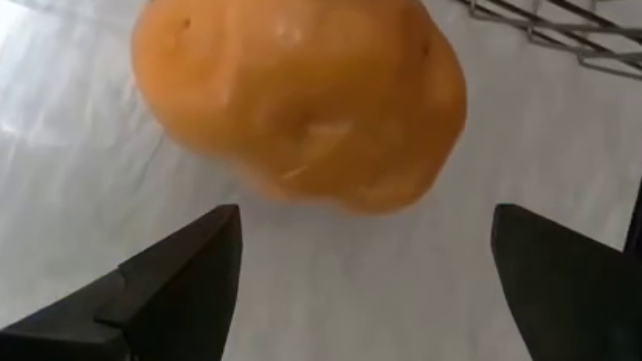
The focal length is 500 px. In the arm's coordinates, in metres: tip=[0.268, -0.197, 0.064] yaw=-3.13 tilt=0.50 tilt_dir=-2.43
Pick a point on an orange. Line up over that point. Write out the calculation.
Orange: at (296, 72)
Spot straight below the gripper: (271, 189)
Gap right in the picture ≈ -0.015 m, ignoring height (the point only appears right of the landing spot because of the viewpoint)
Gap up in the picture ≈ 0.034 m
Picture right, in the arm's axes = (cos(yaw), sin(yaw)) = (cos(-3.13), sin(-3.13)) = (-1.000, -0.012)
Picture up, in the arm's axes = (-sin(yaw), cos(yaw)) = (0.012, -1.000)
Move = gap right × picture right + gap up × picture up = -0.015 × (-1.000, -0.012) + 0.034 × (0.012, -1.000) = (0.015, -0.034) m
Target = tip + move = (0.268, -0.197) + (0.015, -0.034) = (0.283, -0.231) m
Length of the move = √(0.015² + (-0.034)²) = 0.037 m
Already lined up (within 0.02 m)? 0.037 ≥ 0.02, so no
